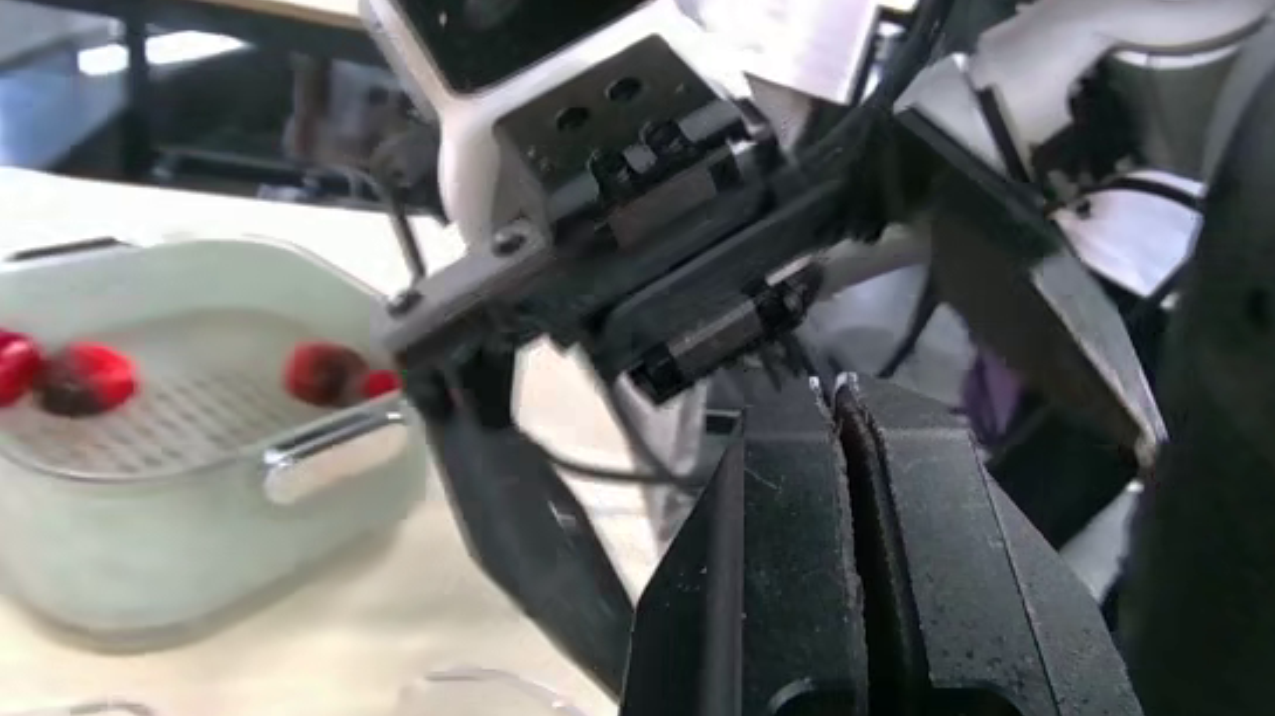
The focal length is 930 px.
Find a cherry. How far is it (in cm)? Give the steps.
Pixel: (85, 380)
Opposite edges: (87, 345), (87, 415)
Size in pixels = 415 - 345 = 70 px
Physical size ≈ 2.6 cm
Depth = focal length * physical size / size in pixels = 930 * 2.6 / 70 = 34.5 cm
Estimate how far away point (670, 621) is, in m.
0.06
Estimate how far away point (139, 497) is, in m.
0.27
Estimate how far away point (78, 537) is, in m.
0.27
